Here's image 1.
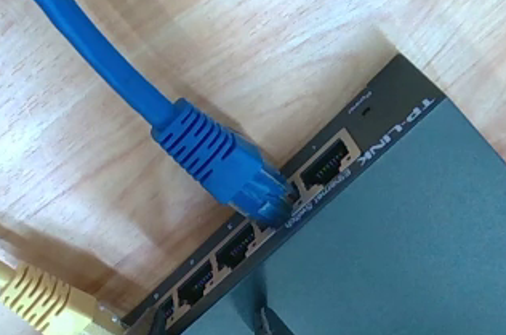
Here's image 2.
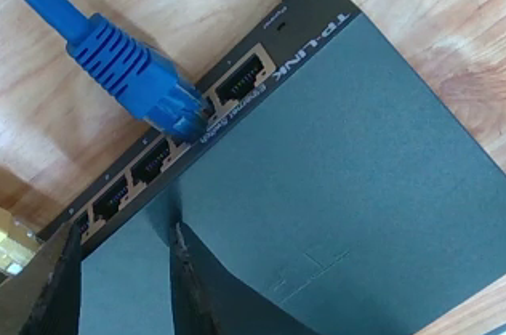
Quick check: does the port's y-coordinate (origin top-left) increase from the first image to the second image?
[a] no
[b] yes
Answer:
[a]
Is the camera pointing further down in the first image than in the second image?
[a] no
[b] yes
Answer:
[a]
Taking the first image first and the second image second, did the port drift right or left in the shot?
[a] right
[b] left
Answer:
[b]
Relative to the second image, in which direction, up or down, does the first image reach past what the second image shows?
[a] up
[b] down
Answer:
[a]
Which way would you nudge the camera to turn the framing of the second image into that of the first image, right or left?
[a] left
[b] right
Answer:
[a]
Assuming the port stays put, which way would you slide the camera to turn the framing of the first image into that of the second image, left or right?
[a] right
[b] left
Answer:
[a]
